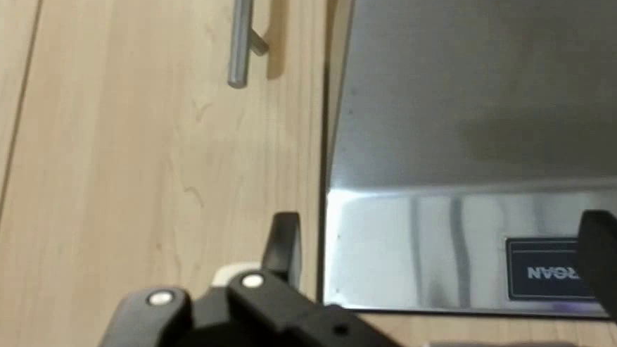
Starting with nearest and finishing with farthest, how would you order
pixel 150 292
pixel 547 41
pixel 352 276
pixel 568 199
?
pixel 150 292, pixel 547 41, pixel 568 199, pixel 352 276

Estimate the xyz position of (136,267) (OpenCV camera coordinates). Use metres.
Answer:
(-0.109, 0.060, 0.337)

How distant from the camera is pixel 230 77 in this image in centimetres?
30.8

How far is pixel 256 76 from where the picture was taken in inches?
13.44

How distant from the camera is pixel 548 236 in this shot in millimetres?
245

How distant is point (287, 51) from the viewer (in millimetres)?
338

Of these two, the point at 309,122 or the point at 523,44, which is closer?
the point at 523,44

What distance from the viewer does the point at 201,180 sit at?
33.5 centimetres

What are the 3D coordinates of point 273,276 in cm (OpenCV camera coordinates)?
(-0.8, 2.4, 11.9)

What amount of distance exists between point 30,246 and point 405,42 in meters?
0.309

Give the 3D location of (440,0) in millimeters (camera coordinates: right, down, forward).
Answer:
(47, -61, 181)

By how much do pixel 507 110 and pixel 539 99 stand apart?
0.014m

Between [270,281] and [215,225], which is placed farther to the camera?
[215,225]

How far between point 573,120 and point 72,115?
13.37 inches

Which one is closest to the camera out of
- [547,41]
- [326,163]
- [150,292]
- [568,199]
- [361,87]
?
[150,292]

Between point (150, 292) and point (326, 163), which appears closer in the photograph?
point (150, 292)

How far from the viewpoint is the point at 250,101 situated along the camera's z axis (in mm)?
337

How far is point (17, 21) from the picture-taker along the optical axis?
17.70 inches

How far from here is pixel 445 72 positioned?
207 millimetres

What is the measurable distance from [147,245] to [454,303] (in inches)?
7.72

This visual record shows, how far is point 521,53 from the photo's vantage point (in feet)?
0.633

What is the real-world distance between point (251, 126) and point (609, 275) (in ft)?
0.775

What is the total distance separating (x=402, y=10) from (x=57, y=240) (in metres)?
0.294
